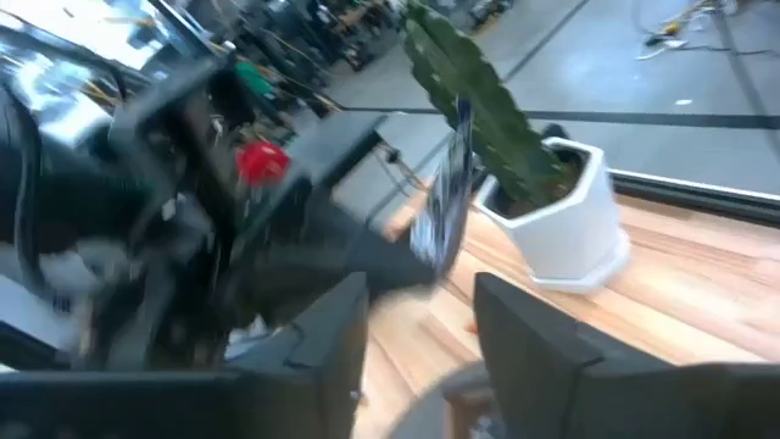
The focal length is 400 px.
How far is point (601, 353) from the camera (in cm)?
6.3
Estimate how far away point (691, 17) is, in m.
2.127
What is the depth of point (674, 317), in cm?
38.8
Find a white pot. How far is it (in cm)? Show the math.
Position in the image: (569, 238)
Opposite edges: (521, 249), (610, 183)
Apparent span = √((610 - 521)² + (249 - 183)²) = 111 px
Actual span ≈ 11.6 cm
Depth = focal length × actual span / apparent span = 400 × 11.6 / 111 = 41.8 cm
